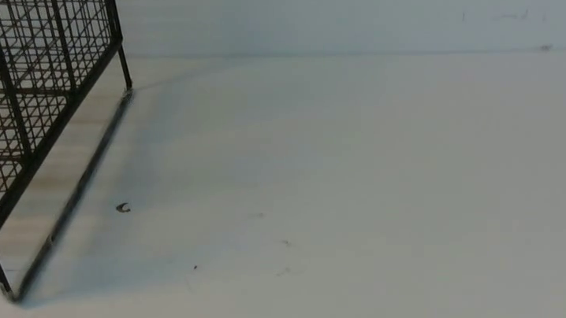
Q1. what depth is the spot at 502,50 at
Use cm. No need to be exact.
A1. Roughly 60 cm.

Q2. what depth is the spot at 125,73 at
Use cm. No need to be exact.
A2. Roughly 59 cm.

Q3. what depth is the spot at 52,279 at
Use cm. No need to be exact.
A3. Roughly 39 cm.

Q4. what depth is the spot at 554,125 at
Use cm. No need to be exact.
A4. Roughly 49 cm.

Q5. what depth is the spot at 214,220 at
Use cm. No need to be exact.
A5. Roughly 43 cm.

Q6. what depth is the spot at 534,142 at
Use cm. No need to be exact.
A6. Roughly 48 cm.

